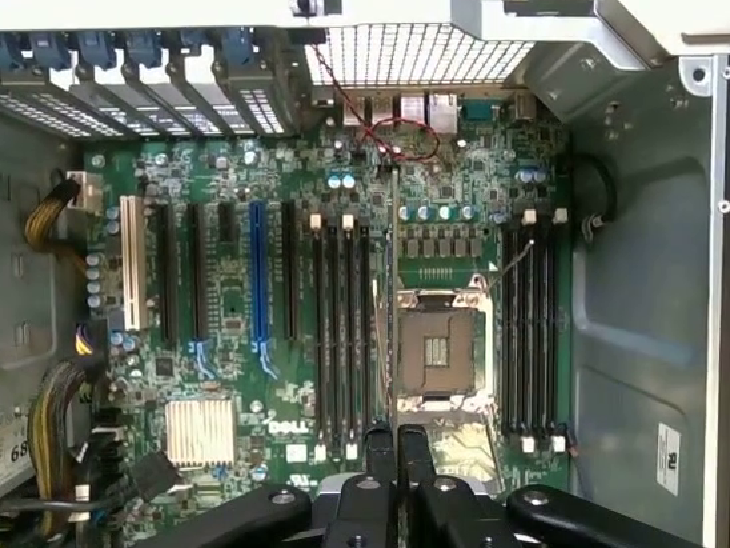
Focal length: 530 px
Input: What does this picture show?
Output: It shows a black gripper reaching over a green Dell motherboard inside an open computer case.
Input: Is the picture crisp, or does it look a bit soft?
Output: A bit soft, with limited fine detail
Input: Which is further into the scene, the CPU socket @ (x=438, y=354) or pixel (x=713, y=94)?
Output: The CPU socket @ (x=438, y=354).
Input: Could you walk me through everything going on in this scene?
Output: A green circuit board sits inside an open metal computer case, with long black slots, a blue slot, a white slot and a square processor socket with a metal frame. Bundles of cables run along the left side, and a thin red wire loops near the top. Black gripper fingers reach in from the bottom, with a thin, upright piece between them.
